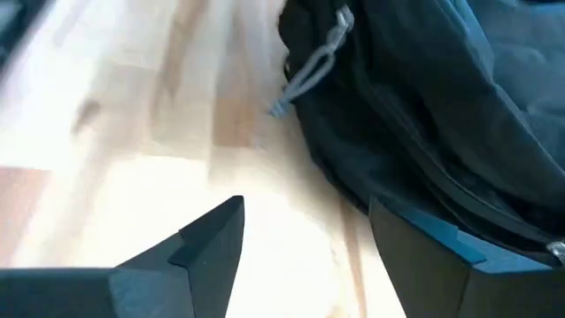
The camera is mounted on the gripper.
[INFO] the surface at (375, 91) camera depth: 165 mm.
[INFO] d(the surface at (375, 91), the surface at (184, 256)): 141 mm.
[INFO] farthest of the surface at (184, 256) and the surface at (392, 105): The surface at (392, 105).
[INFO] the surface at (111, 180) distance to camera: 169 mm.
[INFO] the surface at (145, 130) camera range: 193 mm.
[INFO] the surface at (104, 17) depth value: 247 mm.
